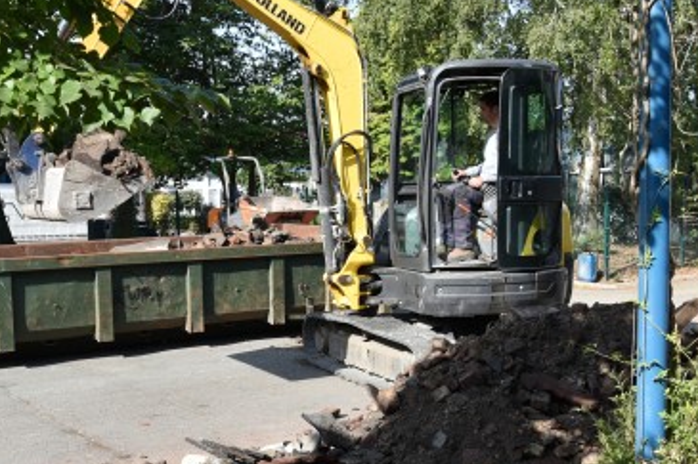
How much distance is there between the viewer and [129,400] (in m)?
9.22

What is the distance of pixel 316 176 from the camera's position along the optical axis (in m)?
11.2

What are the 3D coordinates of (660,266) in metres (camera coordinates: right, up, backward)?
(1.42, -0.16, -5.00)

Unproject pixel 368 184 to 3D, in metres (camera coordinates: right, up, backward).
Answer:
(0.19, 0.49, -11.24)

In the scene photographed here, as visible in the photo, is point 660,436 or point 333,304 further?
point 333,304

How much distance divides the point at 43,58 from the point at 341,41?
24.0 ft

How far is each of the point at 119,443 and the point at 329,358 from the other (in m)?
3.56

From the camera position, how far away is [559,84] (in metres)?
9.93

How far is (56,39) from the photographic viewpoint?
4.44 meters

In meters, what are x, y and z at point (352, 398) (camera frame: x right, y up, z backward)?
(0.03, -1.45, -9.37)

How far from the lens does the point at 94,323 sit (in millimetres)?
10774

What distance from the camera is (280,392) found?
956 cm

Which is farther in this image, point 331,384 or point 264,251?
point 264,251

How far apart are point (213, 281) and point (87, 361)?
5.21 ft

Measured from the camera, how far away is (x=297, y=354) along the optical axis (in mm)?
11303

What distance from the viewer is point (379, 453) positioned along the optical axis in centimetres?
665

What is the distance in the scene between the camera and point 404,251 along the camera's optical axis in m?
10.4

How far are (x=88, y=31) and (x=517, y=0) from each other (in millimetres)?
18802

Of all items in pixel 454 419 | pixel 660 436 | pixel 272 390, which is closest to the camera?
pixel 660 436

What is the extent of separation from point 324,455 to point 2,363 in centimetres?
519

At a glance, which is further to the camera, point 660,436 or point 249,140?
point 249,140

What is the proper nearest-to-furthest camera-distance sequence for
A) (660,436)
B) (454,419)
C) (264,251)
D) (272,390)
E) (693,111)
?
1. (660,436)
2. (454,419)
3. (272,390)
4. (264,251)
5. (693,111)

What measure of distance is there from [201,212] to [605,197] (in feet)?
33.8
